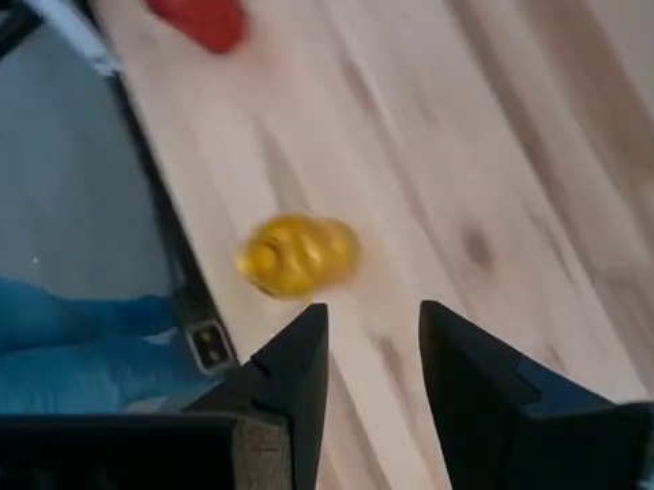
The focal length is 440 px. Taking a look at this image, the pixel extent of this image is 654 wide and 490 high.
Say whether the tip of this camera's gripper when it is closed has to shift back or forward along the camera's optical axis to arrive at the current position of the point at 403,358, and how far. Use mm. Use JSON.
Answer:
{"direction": "forward", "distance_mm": 275}

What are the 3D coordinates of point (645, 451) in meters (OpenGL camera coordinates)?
(0.027, -0.018, -0.037)

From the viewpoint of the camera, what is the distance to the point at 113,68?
483 mm

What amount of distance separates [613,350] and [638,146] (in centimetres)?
15.5

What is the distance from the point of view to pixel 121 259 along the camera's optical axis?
1398 millimetres

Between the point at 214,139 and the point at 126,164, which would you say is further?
the point at 126,164

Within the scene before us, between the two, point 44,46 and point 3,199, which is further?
point 3,199

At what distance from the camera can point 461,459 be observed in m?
0.08

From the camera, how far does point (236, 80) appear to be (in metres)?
0.43

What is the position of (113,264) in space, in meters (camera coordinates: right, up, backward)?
(-0.679, -0.063, -1.409)

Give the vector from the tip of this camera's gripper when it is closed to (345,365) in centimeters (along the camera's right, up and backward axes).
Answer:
(0.5, -9.2, -29.4)

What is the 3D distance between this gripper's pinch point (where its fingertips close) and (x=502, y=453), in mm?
50

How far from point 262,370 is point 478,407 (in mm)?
35

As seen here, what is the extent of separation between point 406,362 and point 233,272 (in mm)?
187

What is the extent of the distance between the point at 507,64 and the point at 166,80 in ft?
1.09

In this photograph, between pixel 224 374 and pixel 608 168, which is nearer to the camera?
pixel 608 168

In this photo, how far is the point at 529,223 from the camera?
34.8 cm

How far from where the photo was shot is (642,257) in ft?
1.06

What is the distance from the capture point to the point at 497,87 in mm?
354

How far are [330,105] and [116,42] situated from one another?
0.27 meters

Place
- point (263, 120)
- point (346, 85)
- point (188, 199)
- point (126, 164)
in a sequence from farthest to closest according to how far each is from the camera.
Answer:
point (126, 164) > point (188, 199) > point (263, 120) > point (346, 85)

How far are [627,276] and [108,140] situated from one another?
4.845 feet

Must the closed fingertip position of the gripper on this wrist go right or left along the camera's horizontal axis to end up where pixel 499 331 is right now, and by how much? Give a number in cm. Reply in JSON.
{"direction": "right", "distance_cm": 12.9}

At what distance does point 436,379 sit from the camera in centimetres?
8.9

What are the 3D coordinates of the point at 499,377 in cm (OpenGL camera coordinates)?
(2.6, -2.0, -6.7)

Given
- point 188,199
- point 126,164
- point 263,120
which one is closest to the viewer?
point 263,120

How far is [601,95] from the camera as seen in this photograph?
33.0 cm
